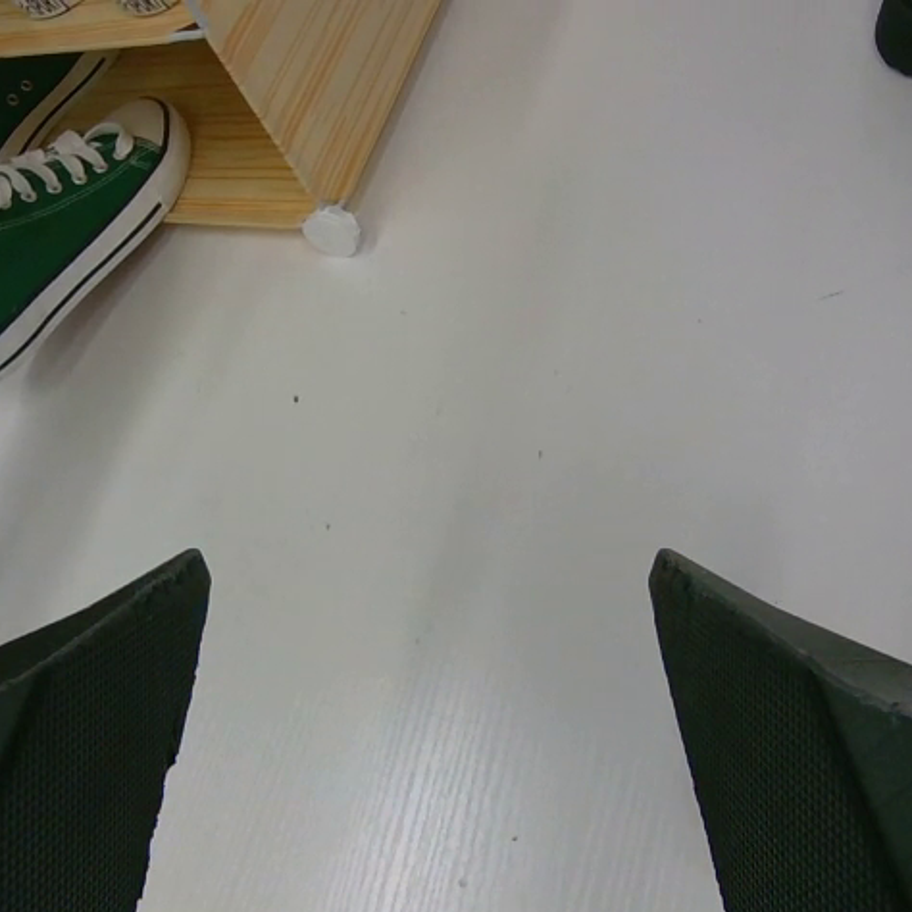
Sorting detections by x descending, would the green sneaker at (47, 220) come after or before an object sitting exactly at the image centre? Answer in JSON.
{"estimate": "after"}

Starting at the green sneaker at (47, 220) and applying the offset to the white round corner connector at (333, 231) twice, on which side of the white round corner connector at (333, 231) do you land, left or right? Answer in JSON.
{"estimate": "right"}

